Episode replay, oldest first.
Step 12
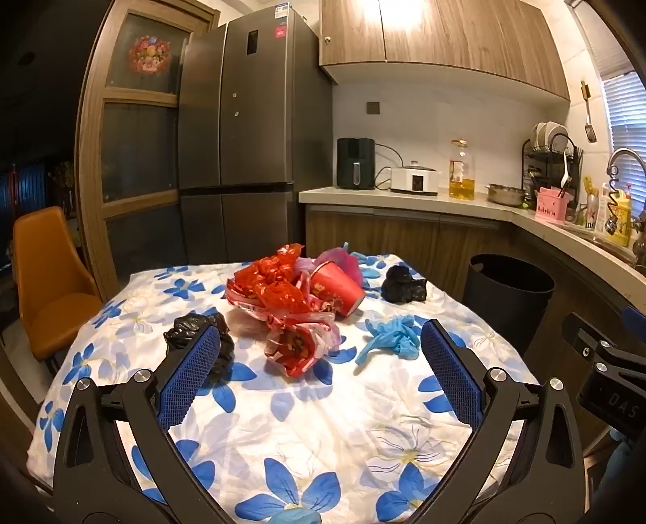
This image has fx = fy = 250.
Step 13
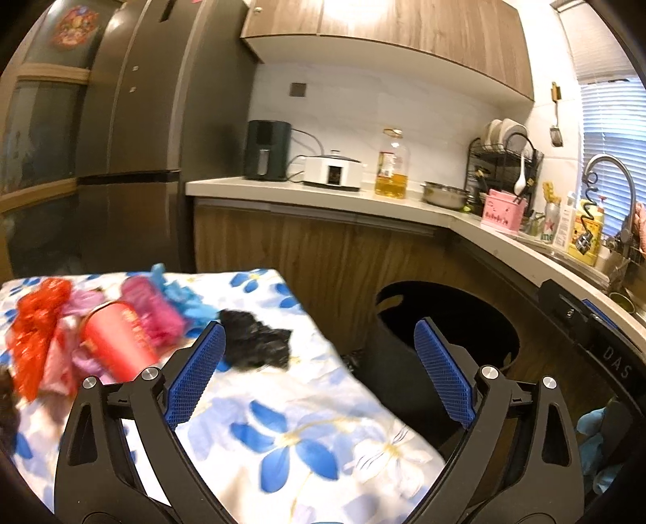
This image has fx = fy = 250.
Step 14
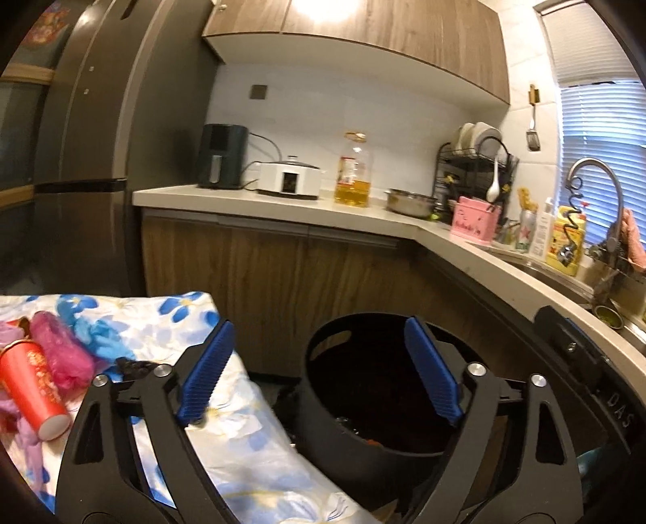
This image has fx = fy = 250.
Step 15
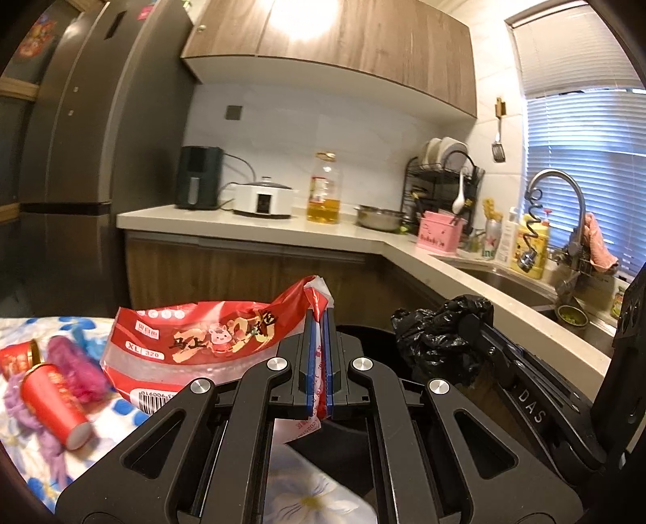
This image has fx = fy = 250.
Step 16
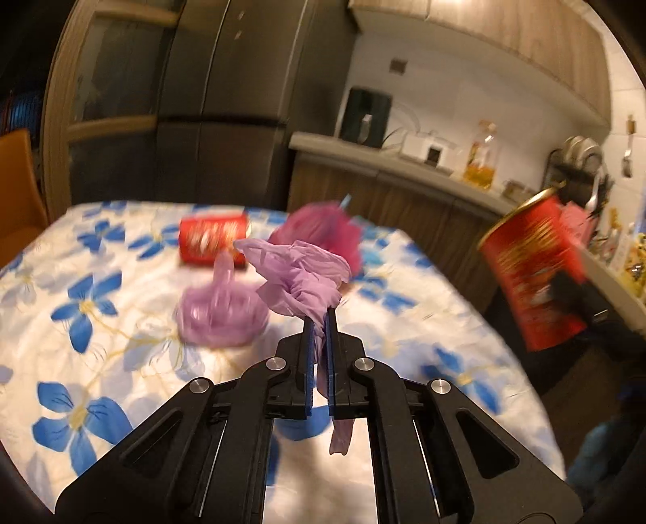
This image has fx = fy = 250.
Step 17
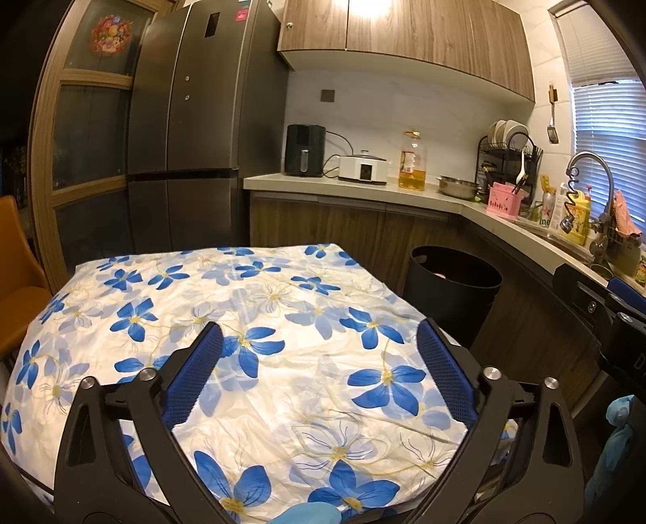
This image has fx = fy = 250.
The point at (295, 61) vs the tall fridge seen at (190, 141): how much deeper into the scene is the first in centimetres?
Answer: 24.6 centimetres.
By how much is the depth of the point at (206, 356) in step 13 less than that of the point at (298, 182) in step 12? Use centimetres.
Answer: 99.7 centimetres.
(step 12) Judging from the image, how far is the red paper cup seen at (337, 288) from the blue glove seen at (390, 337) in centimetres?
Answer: 11.3 centimetres.
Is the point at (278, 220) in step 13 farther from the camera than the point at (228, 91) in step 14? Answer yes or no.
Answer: No.
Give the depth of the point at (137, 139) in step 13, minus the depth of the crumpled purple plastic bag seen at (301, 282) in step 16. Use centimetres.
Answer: 50.4 centimetres.
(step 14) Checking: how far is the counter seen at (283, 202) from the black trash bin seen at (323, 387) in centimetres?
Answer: 58.2 centimetres.
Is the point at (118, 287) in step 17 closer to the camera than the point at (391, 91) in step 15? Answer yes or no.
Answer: Yes.
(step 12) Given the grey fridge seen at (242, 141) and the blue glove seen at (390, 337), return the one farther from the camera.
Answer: The grey fridge.
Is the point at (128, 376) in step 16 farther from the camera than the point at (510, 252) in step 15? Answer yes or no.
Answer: No.
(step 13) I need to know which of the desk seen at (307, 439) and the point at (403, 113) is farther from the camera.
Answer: The point at (403, 113).
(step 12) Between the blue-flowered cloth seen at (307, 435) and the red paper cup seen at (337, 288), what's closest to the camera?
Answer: The blue-flowered cloth.
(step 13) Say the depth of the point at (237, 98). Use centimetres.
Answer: 100.6 centimetres.
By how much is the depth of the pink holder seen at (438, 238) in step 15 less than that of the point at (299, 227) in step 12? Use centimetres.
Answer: 36.1 centimetres.
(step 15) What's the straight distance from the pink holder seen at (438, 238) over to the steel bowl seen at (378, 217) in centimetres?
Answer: 41.3 centimetres.
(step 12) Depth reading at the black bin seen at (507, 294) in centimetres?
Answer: 34.6 centimetres.
